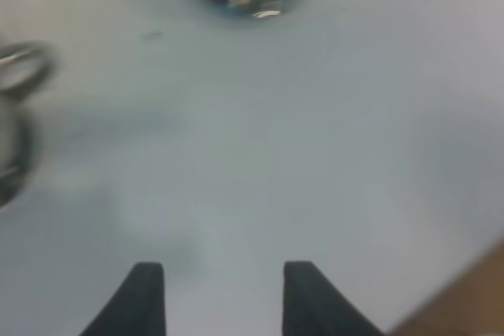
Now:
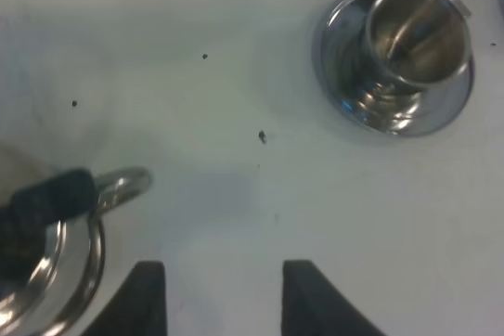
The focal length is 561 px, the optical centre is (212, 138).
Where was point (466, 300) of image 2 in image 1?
[343, 132]
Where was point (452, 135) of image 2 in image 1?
[313, 9]
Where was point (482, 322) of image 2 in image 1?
[358, 147]
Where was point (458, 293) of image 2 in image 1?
[336, 128]
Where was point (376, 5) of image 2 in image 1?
out of view
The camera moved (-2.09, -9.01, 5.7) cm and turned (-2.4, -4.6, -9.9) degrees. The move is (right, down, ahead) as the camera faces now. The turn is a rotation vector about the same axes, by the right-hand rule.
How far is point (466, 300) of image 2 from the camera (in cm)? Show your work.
In image 1: (343, 132)
Lens distortion: small
With the camera's turn undone = (343, 132) rotated by (2.4, 4.6, 9.9) degrees = (392, 135)
Shift in y = 135 - 300 = -165 px
Pixels from centre = 135 - 138 = -3 px
Depth = (focal length · move down - pixels from centre · move ahead) / shift = (561 · (-9.01) - (-3) · 5.7) / (-165) = (-5054.61 - (-17.1)) / (-165) = -5037.51 / (-165) = 30.5 cm
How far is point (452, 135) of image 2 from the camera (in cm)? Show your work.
In image 1: (313, 9)
Lens distortion: small
With the camera's turn undone = (313, 9) rotated by (2.4, 4.6, 9.9) degrees = (385, 5)
Shift in y = 5 - 135 = -130 px
Pixels from centre = 5 - 138 = -133 px
Depth = (focal length · move down - pixels from centre · move ahead) / shift = (561 · (-9.01) - (-133) · 5.7) / (-130) = (-5054.61 - (-758.1)) / (-130) = -4296.51 / (-130) = 33.1 cm
